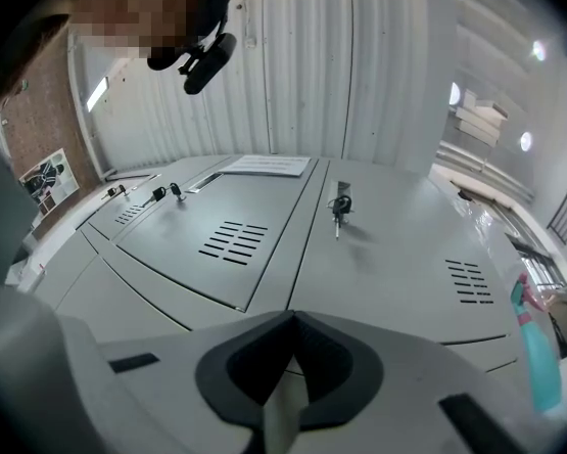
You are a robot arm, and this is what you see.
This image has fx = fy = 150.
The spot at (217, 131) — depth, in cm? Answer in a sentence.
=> In camera coordinates, the spot at (217, 131) has a depth of 158.0 cm.
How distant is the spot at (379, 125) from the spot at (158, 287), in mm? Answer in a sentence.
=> The estimated distance from the spot at (379, 125) to the spot at (158, 287) is 1639 mm.
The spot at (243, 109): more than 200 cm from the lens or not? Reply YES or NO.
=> NO
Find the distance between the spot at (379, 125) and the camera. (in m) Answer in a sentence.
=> Along the camera's viewing axis, the spot at (379, 125) is 1.067 m out.
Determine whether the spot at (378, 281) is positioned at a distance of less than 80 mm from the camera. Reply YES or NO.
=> NO
